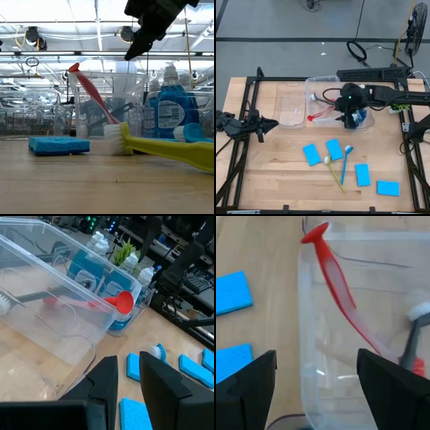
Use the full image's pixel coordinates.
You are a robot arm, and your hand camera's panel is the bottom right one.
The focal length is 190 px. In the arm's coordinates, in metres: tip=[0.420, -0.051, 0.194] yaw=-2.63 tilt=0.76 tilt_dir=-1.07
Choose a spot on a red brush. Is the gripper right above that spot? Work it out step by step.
Red brush: at (334, 275)
Going straight down, the gripper lands at: (301, 387)
Error right in the picture ≈ 0.027 m
Error up in the picture ≈ 0.094 m
Picture right, in the arm's axes = (cos(yaw), sin(yaw)) = (cos(-2.63), sin(-2.63)) = (-0.872, -0.490)
Picture up, in the arm's axes = (-sin(yaw), cos(yaw)) = (0.490, -0.872)
Move = error right · picture right + error up · picture up = 0.027 · (-0.872, -0.490) + 0.094 · (0.490, -0.872) = (0.023, -0.095) m
Target = tip + move = (0.420, -0.051) + (0.023, -0.095) = (0.443, -0.146) m
Distance to move = √(0.023² + (-0.095)²) = 0.098 m
Lined up (within 0.02 m)? 0.098 ≥ 0.02, so no
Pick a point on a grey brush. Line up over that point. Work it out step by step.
Grey brush: at (413, 337)
Going straight down, the gripper lands at: (301, 387)
Error right in the picture ≈ 0.172 m
Error up in the picture ≈ 0.071 m
Picture right, in the arm's axes = (cos(yaw), sin(yaw)) = (cos(-2.63), sin(-2.63)) = (-0.872, -0.490)
Picture up, in the arm's axes = (-sin(yaw), cos(yaw)) = (0.490, -0.872)
Move = error right · picture right + error up · picture up = 0.172 · (-0.872, -0.490) + 0.071 · (0.490, -0.872) = (-0.115, -0.146) m
Target = tip + move = (0.420, -0.051) + (-0.115, -0.146) = (0.305, -0.197) m
Distance to move = √((-0.115)² + (-0.146)²) = 0.186 m
Already lined up (within 0.02 m)? 0.186 ≥ 0.02, so no
